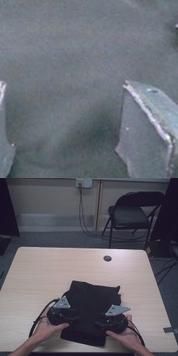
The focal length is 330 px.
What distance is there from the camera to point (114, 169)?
122mm

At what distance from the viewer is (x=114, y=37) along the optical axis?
7.10 inches

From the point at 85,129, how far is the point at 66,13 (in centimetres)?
7.2

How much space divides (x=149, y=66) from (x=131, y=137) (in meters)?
0.08

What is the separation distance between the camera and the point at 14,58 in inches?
6.18

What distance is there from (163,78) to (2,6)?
9.0cm

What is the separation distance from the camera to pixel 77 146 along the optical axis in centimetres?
13.1

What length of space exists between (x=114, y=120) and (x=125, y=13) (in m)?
0.07

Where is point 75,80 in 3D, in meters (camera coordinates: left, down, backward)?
(0.007, -0.004, -0.159)

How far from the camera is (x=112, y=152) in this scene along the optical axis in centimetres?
13.0

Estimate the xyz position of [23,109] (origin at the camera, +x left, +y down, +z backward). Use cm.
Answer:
(2.8, 0.9, -13.9)

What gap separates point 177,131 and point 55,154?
0.06m

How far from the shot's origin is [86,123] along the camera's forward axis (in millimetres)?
140

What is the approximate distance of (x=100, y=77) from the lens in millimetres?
164

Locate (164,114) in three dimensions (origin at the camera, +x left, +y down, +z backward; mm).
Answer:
(-18, 6, -87)

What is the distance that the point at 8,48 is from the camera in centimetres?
15.9

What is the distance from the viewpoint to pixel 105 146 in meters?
0.13

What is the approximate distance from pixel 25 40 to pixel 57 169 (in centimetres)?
7.3
